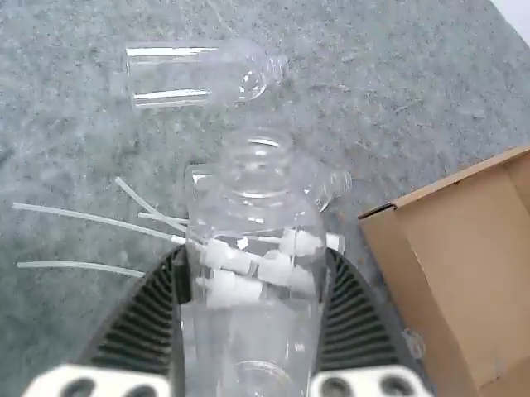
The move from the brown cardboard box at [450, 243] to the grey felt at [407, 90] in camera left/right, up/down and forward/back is 3.3 cm left, 13.2 cm up and 0.8 cm forward.
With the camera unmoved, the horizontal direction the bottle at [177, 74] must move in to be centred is right.
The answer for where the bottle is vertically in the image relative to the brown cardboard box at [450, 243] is up.
